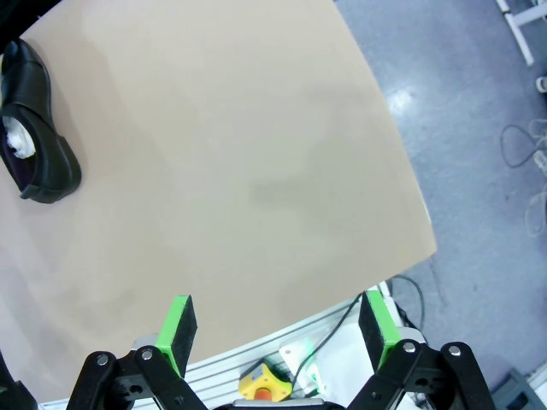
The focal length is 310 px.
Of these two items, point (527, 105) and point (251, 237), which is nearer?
point (251, 237)

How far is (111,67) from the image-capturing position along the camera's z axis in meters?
0.34

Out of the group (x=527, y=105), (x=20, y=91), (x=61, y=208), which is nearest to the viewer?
(x=20, y=91)

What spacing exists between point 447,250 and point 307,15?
1376 millimetres

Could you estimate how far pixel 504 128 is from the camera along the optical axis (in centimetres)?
126.7

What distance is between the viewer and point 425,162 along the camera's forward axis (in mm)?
1283

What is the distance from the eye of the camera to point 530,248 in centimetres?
140.2

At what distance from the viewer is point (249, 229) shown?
390 millimetres

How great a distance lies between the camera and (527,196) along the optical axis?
1.34 m

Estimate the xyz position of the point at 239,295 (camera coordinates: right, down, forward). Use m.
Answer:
(-0.045, 0.113, 0.406)

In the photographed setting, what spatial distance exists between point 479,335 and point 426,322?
477 millimetres

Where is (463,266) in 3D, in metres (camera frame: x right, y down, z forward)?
(0.983, 0.284, 1.382)

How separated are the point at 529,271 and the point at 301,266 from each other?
6.190 ft

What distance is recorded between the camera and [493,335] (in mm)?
1486

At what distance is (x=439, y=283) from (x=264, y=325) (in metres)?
1.31

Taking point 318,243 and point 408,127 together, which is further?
point 408,127

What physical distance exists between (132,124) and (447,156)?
1.36 meters

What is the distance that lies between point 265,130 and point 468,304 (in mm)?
1635

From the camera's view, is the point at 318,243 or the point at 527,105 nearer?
the point at 318,243

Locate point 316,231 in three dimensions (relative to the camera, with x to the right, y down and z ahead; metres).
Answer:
(0.055, 0.024, 0.395)

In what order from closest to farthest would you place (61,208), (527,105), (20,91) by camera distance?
(20,91) < (61,208) < (527,105)

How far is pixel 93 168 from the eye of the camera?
0.36 m

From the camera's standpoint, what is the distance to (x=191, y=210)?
15.02 inches
